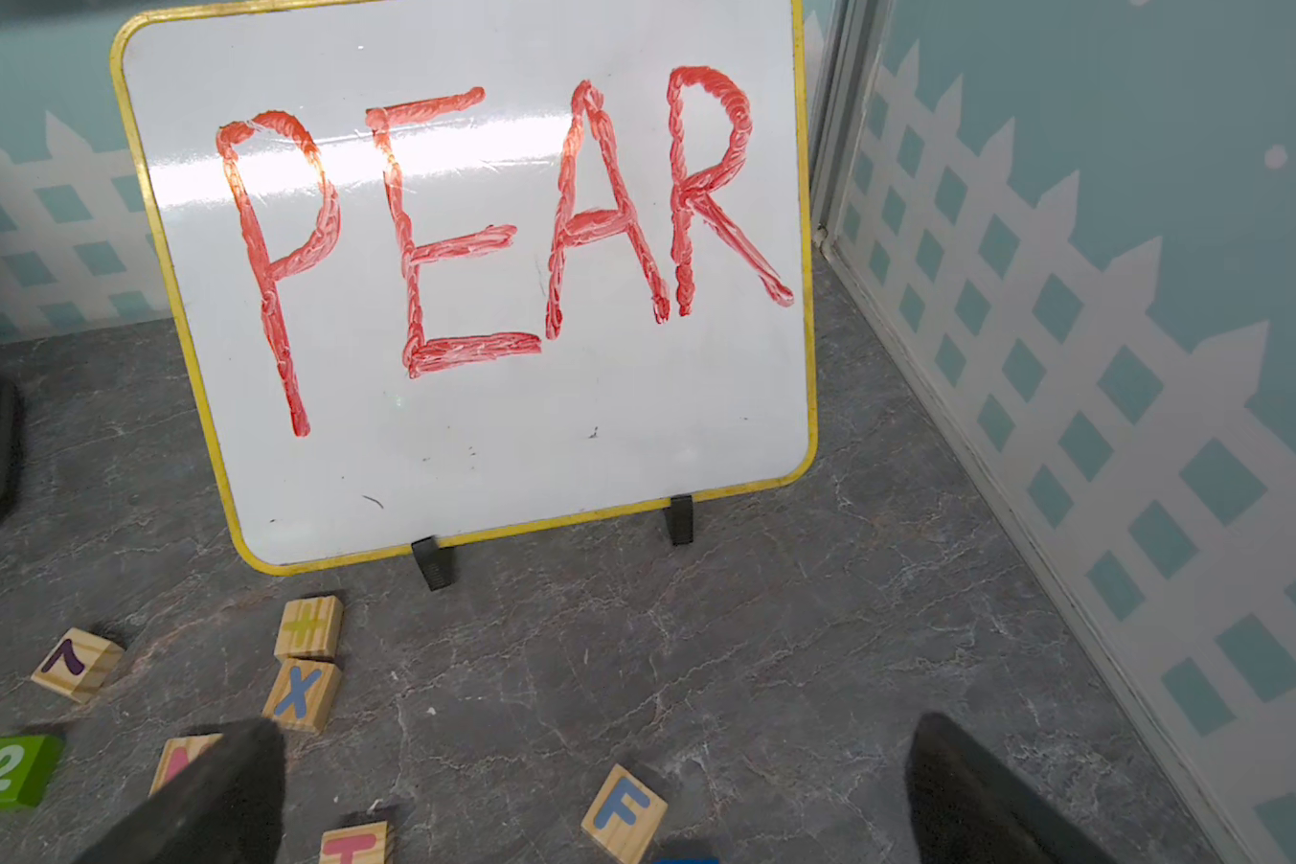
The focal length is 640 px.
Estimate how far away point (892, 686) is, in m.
0.347
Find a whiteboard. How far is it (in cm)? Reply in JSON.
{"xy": [488, 465], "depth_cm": 38.3}
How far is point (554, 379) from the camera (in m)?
0.377
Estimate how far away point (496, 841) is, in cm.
30.9
